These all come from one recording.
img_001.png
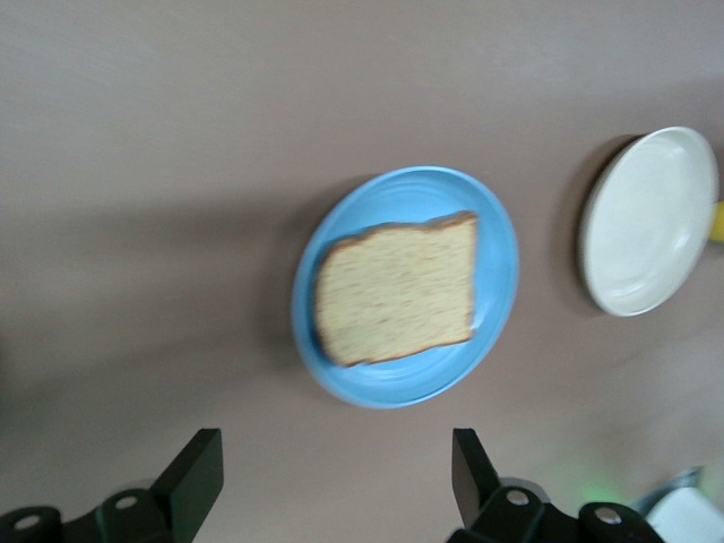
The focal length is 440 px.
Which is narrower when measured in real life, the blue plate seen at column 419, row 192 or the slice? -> The slice.
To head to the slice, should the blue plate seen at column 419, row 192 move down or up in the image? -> Down.
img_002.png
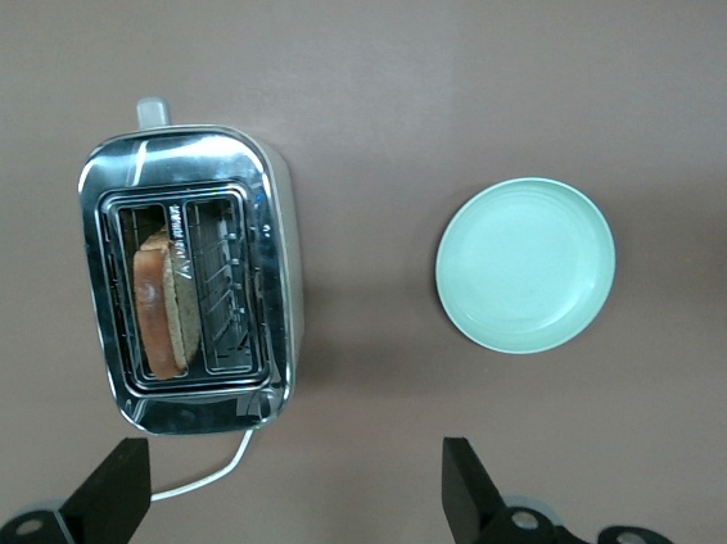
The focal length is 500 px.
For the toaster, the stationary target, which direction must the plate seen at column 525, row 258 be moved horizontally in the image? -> Left.
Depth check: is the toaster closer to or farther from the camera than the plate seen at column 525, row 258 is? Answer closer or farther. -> Closer.
